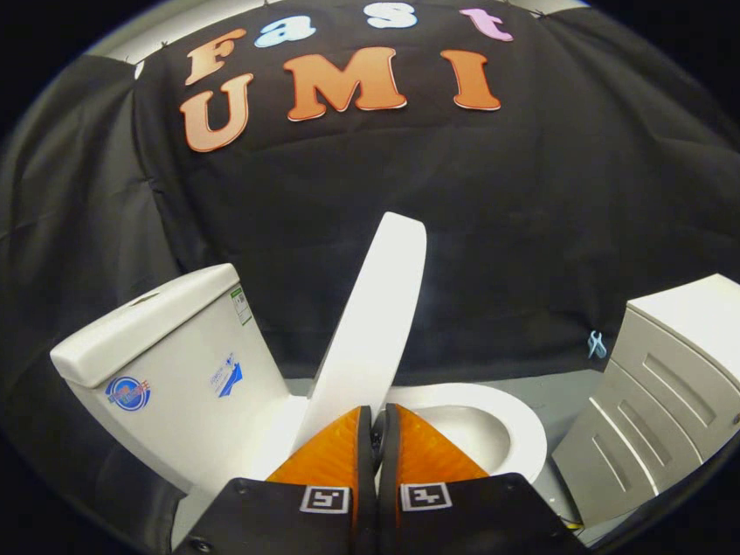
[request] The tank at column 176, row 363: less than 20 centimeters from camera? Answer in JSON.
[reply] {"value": false}
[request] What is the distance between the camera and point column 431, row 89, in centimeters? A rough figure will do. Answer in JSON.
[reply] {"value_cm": 72}
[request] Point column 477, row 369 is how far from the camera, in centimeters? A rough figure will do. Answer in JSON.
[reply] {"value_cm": 108}
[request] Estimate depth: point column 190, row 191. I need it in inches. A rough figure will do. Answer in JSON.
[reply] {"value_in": 36}
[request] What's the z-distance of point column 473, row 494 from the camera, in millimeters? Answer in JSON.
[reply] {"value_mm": 56}
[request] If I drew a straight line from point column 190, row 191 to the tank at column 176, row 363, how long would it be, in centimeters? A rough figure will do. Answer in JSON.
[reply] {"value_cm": 93}
